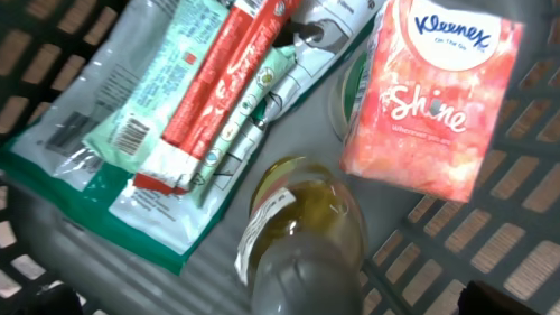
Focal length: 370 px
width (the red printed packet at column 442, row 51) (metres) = 0.052
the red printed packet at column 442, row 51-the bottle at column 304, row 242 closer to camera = bottle
